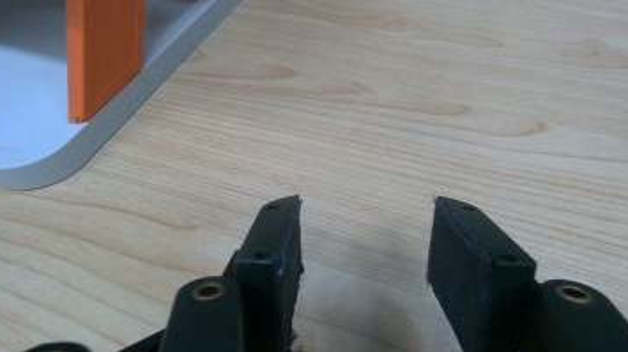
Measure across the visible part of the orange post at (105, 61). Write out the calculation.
True size ≈ 3.0 cm
Endpoints: (68, 61), (140, 61)
Size in the image = 140 - 68 = 72 px
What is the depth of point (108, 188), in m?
0.148
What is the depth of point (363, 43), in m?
0.203
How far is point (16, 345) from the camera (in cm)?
11.4
